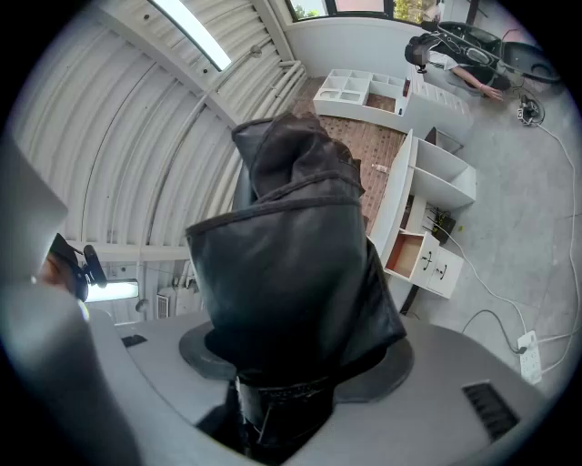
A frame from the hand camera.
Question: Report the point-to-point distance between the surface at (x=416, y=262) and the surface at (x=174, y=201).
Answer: Approximately 2.4 m.

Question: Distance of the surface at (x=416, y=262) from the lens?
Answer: Approximately 0.6 m.

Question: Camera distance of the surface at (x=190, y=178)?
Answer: Approximately 1.5 m.

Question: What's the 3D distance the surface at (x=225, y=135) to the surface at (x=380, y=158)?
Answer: Approximately 2.2 m.

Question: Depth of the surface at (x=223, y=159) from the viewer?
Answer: Approximately 1.8 m.

